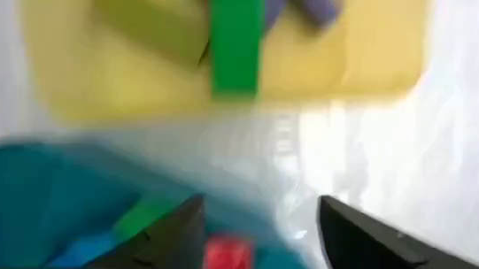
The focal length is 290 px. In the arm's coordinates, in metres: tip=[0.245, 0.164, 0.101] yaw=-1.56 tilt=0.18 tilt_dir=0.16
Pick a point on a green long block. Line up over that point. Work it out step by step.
Green long block: pixel (236, 44)
Where the gripper would land: (254, 159)
Error right in the picture ≈ -0.012 m
Error up in the picture ≈ 0.075 m
Picture right, in the arm's axes = (cos(yaw), sin(yaw)) = (cos(-1.56), sin(-1.56)) = (0.011, -1.000)
Picture up, in the arm's axes = (-sin(yaw), cos(yaw)) = (1.000, 0.011)
Move = error right × picture right + error up × picture up = -0.012 × (0.011, -1.000) + 0.075 × (1.000, 0.011) = (0.075, 0.013) m
Goal = tip + move = (0.245, 0.164) + (0.075, 0.013) = (0.320, 0.177) m
Length of the move = √(0.075² + 0.013²) = 0.076 m
Already lined up (within 0.02 m)? 0.076 ≥ 0.02, so no
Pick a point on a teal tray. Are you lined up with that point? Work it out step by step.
Teal tray: pixel (33, 203)
Where the gripper would land: (254, 159)
Error right in the picture ≈ -0.151 m
Error up in the picture ≈ -0.027 m
Picture right, in the arm's axes = (cos(yaw), sin(yaw)) = (cos(-1.56), sin(-1.56)) = (0.011, -1.000)
Picture up, in the arm's axes = (-sin(yaw), cos(yaw)) = (1.000, 0.011)
Move = error right × picture right + error up × picture up = -0.151 × (0.011, -1.000) + (-0.027) × (1.000, 0.011) = (-0.029, 0.151) m
Goal = tip + move = (0.245, 0.164) + (-0.029, 0.151) = (0.216, 0.315) m
Length of the move = √((-0.029)² + 0.151²) = 0.154 m
Lined up (within 0.02 m)? 0.154 ≥ 0.02, so no
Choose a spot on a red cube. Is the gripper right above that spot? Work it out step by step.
Red cube: pixel (225, 260)
Where the gripper would land: (254, 159)
Error right in the picture ≈ -0.019 m
Error up in the picture ≈ -0.060 m
Picture right, in the arm's axes = (cos(yaw), sin(yaw)) = (cos(-1.56), sin(-1.56)) = (0.011, -1.000)
Picture up, in the arm's axes = (-sin(yaw), cos(yaw)) = (1.000, 0.011)
Move = error right × picture right + error up × picture up = -0.019 × (0.011, -1.000) + (-0.060) × (1.000, 0.011) = (-0.060, 0.018) m
Goal = tip + move = (0.245, 0.164) + (-0.060, 0.018) = (0.185, 0.182) m
Length of the move = √((-0.060)² + 0.018²) = 0.063 m
Lined up (within 0.02 m)? 0.063 ≥ 0.02, so no
